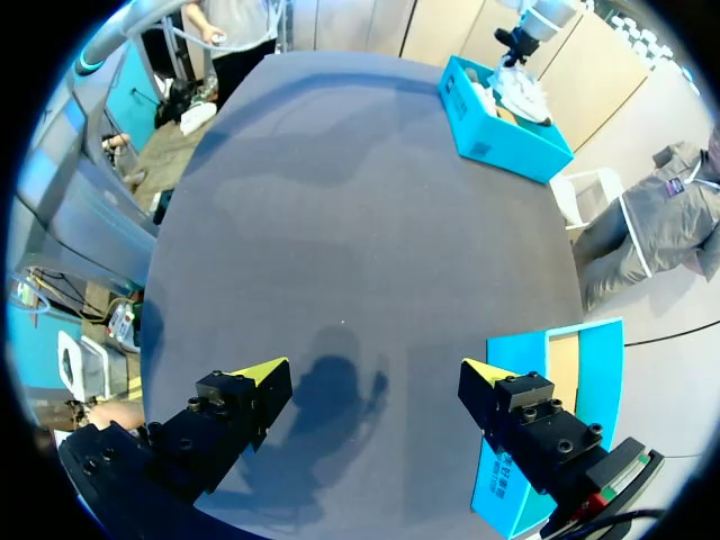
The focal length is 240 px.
(1) Which is further off, the spot at pixel (461, 95) or the spot at pixel (320, 434)?
1) the spot at pixel (320, 434)
2) the spot at pixel (461, 95)
Solution: 2
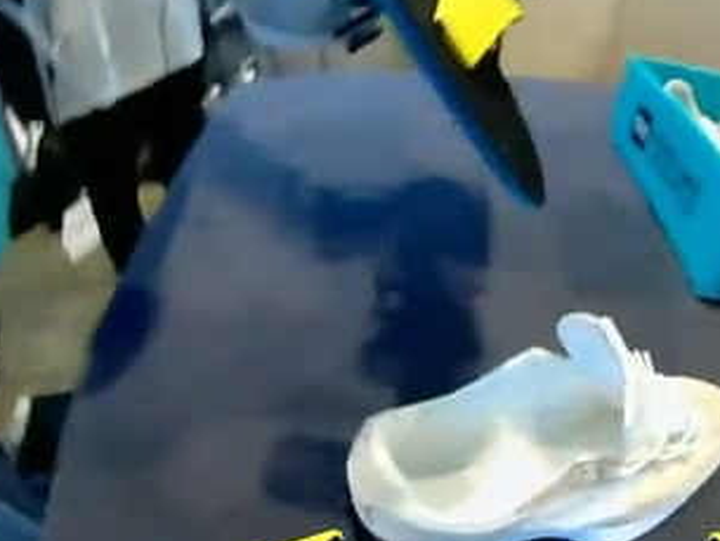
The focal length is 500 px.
(2) Which is further off, the spot at pixel (678, 450) or the spot at pixel (133, 265)?
1) the spot at pixel (133, 265)
2) the spot at pixel (678, 450)
Solution: 1
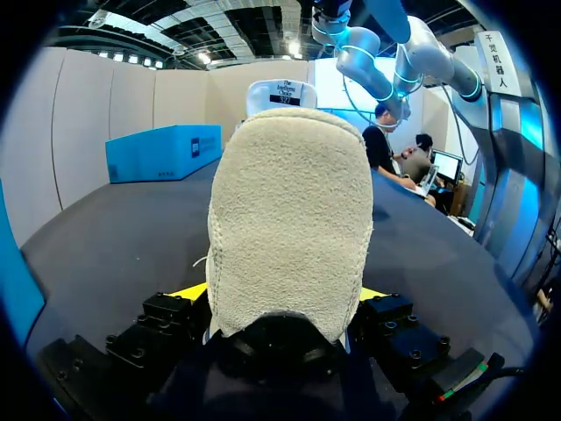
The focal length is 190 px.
(3) Which is further off, the spot at pixel (360, 224) or the spot at pixel (148, 122)?
1) the spot at pixel (360, 224)
2) the spot at pixel (148, 122)
Solution: 2
